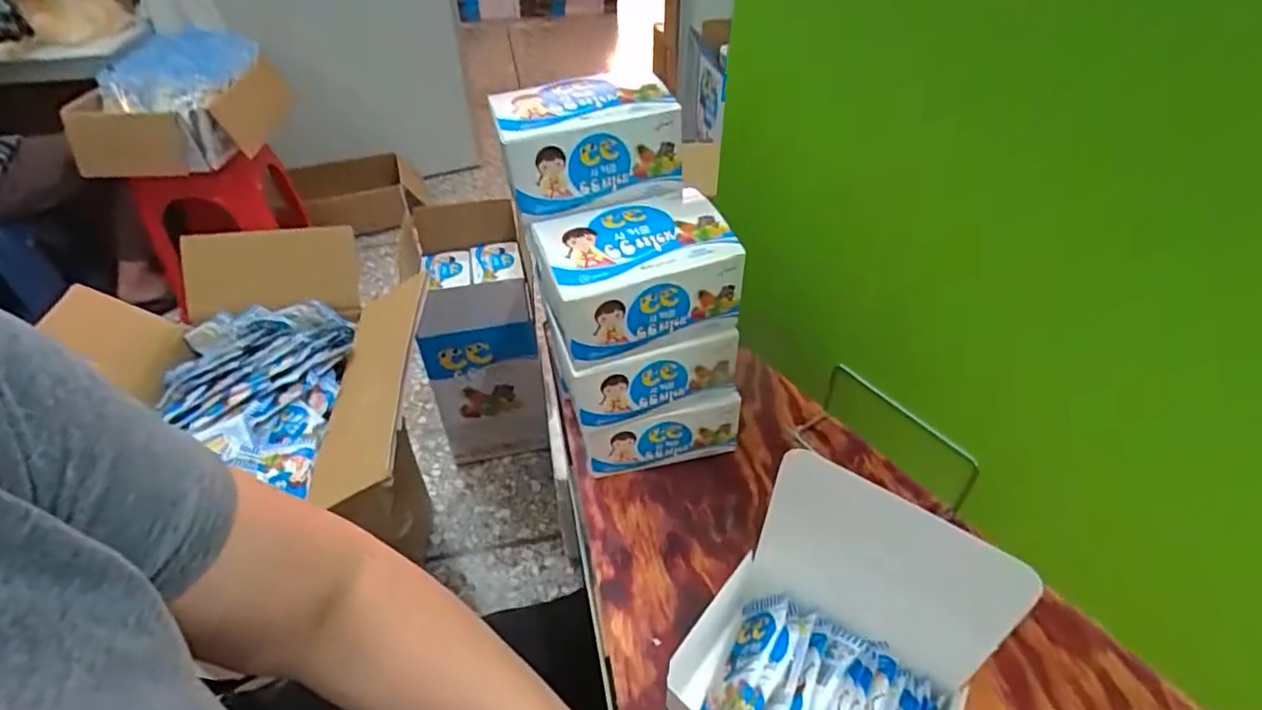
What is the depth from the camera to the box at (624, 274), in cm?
48.7
